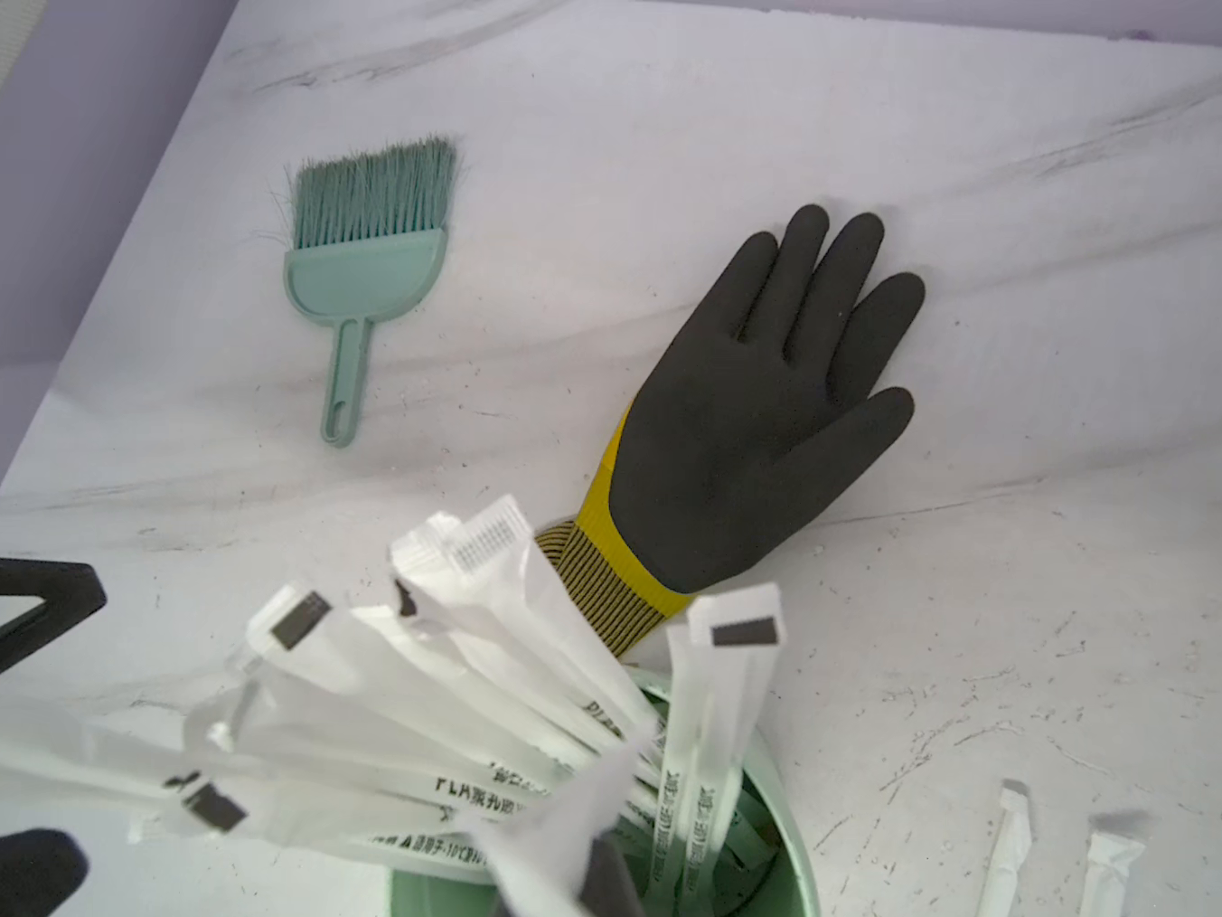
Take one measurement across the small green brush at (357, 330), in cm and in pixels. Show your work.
True size ≈ 19.1 cm
Edge pixels: (346, 445), (376, 152)
Size in pixels = √((376 − 346)² + (445 − 152)²) = 295 px
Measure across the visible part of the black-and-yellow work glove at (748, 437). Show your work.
True size ≈ 10.7 cm
Edge pixels: (664, 354), (822, 511)
Size in pixels = √((822 − 664)² + (511 − 354)²) = 223 px
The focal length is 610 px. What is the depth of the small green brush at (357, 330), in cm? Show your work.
Distance = focal length × true size ÷ size in pixels = 610 × 19.1 ÷ 295 = 39.5 cm
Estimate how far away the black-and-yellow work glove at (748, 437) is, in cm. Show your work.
Distance = focal length × true size ÷ size in pixels = 610 × 10.7 ÷ 223 = 29.3 cm
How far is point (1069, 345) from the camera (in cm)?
27.7
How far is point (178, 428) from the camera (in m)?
0.427
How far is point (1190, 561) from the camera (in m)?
0.248
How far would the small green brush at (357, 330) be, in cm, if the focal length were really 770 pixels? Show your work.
Distance = focal length × true size ÷ size in pixels = 770 × 19.1 ÷ 295 = 49.9 cm
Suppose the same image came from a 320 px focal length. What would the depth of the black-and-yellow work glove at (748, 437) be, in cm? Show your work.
Distance = focal length × true size ÷ size in pixels = 320 × 10.7 ÷ 223 = 15.4 cm
